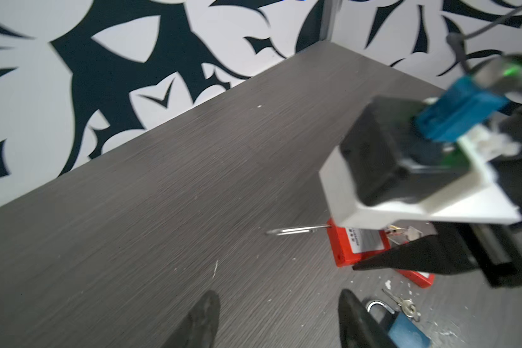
Which way should the small silver key at x=406, y=304 slide to reach the nearer side edge of the photo, right or left?
A. right B. left
A
If this photo were cut into a left photo and a right photo, which one, left or right, would the small silver key at x=406, y=304 mostly be missing from?
A. right B. left
B
A stop to keep the padlock at x=406, y=336 from being dragged toward the gripper should go on which side of the padlock at x=406, y=336, right or left, in the camera's view?
A. left B. right
A
